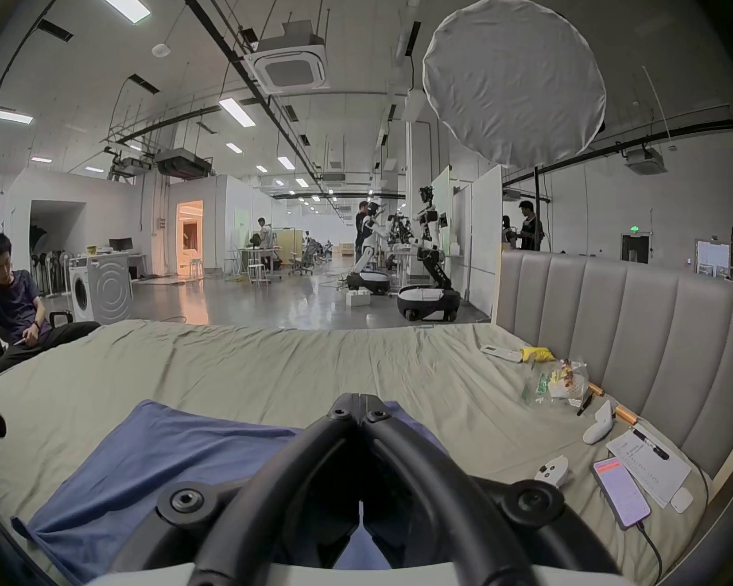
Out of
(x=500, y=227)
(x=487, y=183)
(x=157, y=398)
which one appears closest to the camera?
(x=157, y=398)

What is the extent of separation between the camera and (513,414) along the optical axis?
45.7 cm

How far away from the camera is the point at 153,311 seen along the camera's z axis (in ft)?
9.93

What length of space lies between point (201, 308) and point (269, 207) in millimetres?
4779

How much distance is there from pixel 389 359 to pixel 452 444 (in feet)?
1.29

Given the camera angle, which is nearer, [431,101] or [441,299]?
[431,101]

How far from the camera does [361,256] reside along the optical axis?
14.787 feet

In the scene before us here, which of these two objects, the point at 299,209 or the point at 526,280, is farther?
the point at 299,209

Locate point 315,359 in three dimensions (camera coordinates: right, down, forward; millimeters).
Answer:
(-160, 207, 758)

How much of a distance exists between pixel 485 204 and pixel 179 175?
760.5 centimetres

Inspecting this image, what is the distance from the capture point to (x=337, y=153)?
736.7 centimetres

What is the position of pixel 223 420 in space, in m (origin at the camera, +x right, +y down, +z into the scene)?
(-0.294, 0.266, 0.424)

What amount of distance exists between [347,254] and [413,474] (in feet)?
23.22

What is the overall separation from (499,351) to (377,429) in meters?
0.84

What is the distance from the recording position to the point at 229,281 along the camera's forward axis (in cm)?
547.2

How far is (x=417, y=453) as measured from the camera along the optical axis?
0.07m

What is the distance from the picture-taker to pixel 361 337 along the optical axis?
957 mm

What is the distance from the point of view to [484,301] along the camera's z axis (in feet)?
9.49

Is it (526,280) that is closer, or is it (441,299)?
(526,280)

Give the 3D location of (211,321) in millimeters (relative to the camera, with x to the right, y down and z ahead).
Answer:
(-1943, 370, 2759)

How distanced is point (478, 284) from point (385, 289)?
1581mm

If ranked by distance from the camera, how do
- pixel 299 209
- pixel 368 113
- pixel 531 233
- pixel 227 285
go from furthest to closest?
pixel 299 209 > pixel 368 113 > pixel 227 285 > pixel 531 233

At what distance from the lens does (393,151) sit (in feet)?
22.18
